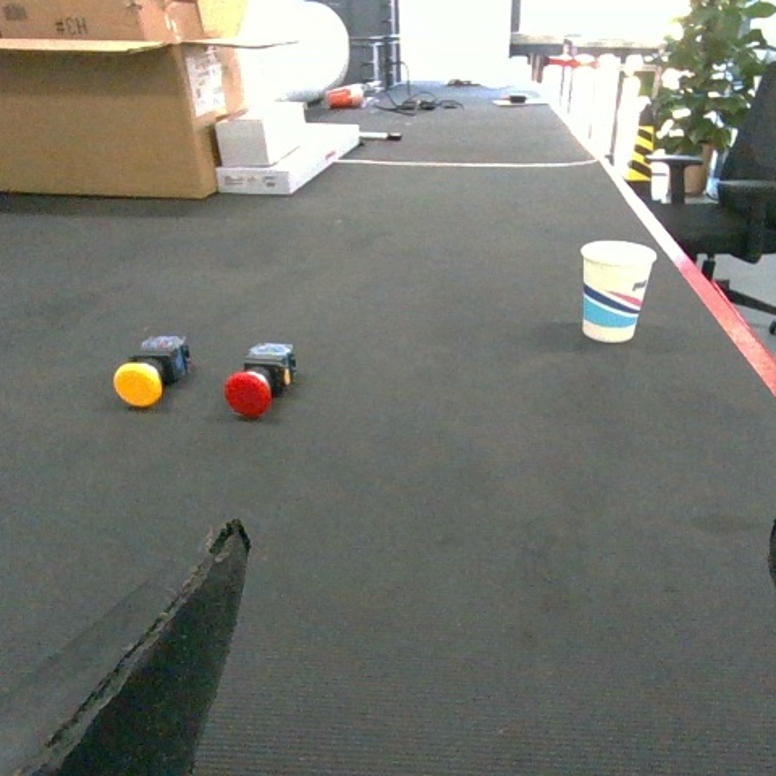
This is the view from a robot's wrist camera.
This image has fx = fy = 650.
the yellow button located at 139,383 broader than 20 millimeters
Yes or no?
yes
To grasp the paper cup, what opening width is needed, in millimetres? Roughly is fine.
approx. 61 millimeters
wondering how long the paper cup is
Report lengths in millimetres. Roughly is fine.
approx. 106 millimeters
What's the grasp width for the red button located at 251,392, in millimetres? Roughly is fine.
approx. 38 millimeters
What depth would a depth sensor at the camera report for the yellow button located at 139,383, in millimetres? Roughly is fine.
approx. 543 millimeters
